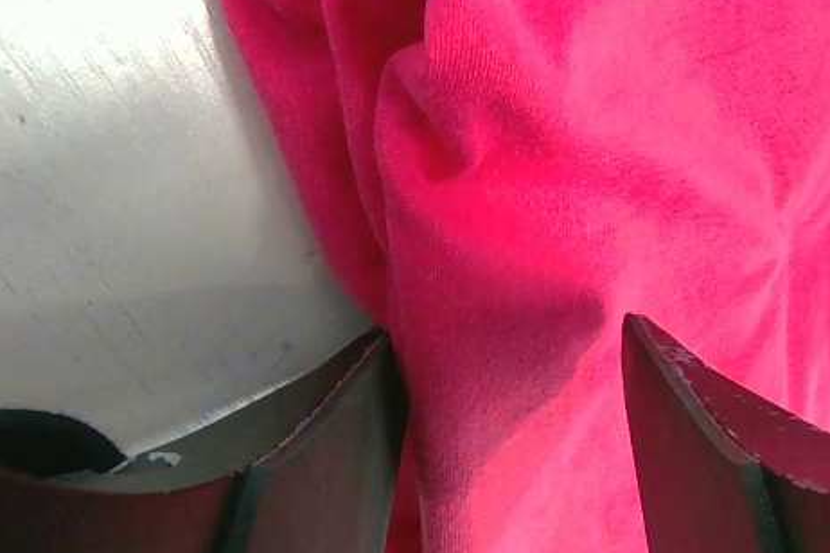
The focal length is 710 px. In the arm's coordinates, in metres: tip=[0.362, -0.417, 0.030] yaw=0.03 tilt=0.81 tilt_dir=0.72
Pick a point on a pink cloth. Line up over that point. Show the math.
Pink cloth: at (613, 83)
Spot straight below the gripper: (507, 332)
Gap right in the picture ≈ 0.014 m
Gap up in the picture ≈ 0.052 m
Picture right, in the arm's axes = (cos(yaw), sin(yaw)) = (cos(0.03), sin(0.03)) = (1.000, 0.030)
Picture up, in the arm's axes = (-sin(yaw), cos(yaw)) = (-0.030, 1.000)
Move = gap right * picture right + gap up * picture up = 0.014 * (1.000, 0.030) + 0.052 * (-0.030, 1.000) = (0.012, 0.052) m
New position = tip + move = (0.362, -0.417) + (0.012, 0.052) = (0.374, -0.365) m
Length of the move = sqrt(0.012^2 + 0.052^2) = 0.053 m
Lined up before moving (within 0.02 m)? 0.053 >= 0.02, so no
